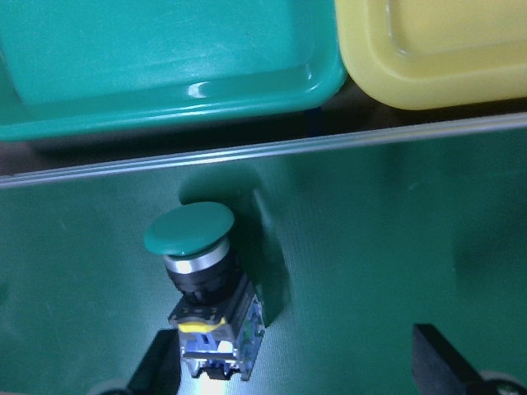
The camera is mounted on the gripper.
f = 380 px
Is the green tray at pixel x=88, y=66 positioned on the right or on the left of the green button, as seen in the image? Left.
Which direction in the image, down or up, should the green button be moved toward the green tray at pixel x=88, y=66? Up.
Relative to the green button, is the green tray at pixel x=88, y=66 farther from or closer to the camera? Farther.
